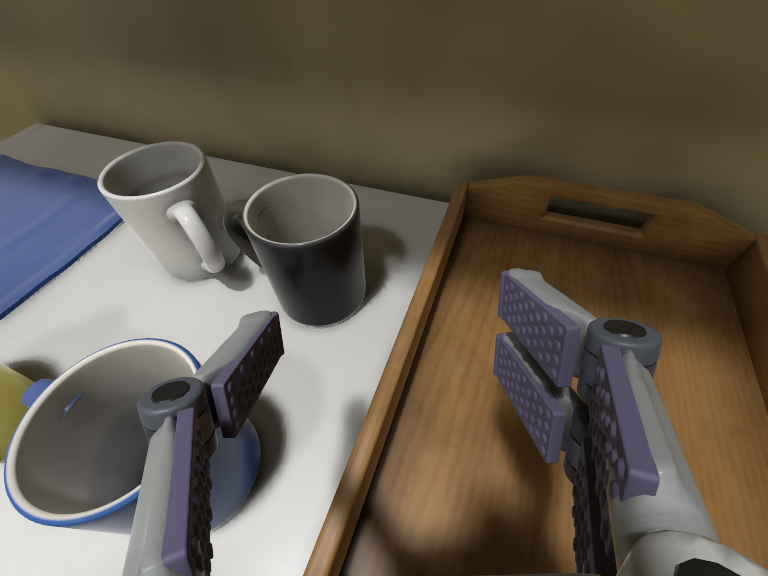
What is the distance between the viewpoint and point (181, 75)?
0.404 meters

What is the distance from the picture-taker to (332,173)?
1.425ft

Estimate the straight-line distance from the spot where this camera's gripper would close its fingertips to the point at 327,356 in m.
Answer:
0.160

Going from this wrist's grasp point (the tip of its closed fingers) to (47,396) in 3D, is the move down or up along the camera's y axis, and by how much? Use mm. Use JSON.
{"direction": "down", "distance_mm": 30}

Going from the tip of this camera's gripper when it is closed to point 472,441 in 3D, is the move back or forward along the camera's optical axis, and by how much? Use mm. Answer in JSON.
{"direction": "forward", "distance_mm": 98}

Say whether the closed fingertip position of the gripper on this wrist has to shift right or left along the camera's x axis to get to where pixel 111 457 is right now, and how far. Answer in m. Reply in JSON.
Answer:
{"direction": "left", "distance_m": 0.155}

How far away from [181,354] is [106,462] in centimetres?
8.6

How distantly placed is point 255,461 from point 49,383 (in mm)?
114

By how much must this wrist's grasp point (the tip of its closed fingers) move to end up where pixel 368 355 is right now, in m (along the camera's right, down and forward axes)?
(-0.014, 0.032, 0.149)

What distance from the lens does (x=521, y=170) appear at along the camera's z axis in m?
0.350

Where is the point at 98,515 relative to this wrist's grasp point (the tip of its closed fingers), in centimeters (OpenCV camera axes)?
(-10.8, 6.4, 0.4)

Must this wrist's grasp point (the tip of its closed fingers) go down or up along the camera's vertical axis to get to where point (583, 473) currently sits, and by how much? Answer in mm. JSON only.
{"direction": "down", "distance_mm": 22}

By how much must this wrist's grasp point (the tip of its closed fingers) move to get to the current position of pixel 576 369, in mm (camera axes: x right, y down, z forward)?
(50, 2, -32)

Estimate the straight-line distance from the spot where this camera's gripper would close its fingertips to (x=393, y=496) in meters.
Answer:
0.130

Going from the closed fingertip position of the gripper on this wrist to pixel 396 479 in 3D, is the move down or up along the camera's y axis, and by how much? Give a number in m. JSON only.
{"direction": "down", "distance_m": 0.095}

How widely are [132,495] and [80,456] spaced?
0.072m

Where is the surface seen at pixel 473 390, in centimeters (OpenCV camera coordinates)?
(6.2, 7.1, 24.8)

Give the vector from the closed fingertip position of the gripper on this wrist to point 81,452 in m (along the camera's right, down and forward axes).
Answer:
(-0.155, 0.063, 0.052)

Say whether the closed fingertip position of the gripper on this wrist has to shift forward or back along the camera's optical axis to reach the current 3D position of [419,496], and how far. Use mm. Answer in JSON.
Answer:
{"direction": "forward", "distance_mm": 80}

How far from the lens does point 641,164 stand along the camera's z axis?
1.012 feet
